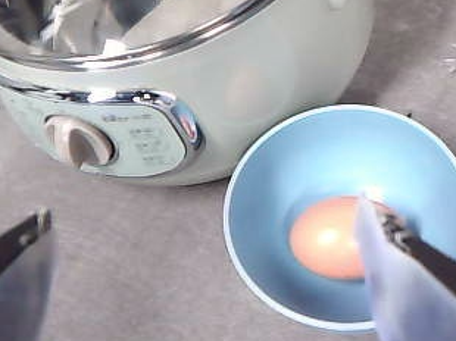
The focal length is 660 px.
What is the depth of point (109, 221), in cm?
41.8
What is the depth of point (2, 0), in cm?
40.3
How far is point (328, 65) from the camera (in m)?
0.37
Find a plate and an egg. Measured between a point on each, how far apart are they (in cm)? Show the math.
Plate: pixel (421, 160), depth ≈ 34.8 cm
Egg: pixel (325, 237), depth ≈ 33.8 cm
Difference across the image ≈ 6.4 cm
Depth difference = 34.8 - 33.8 = 1.0 cm
Distance = √(difference across the image² + depth difference²) = √(6.4² + 1.0²) = 6.5 cm
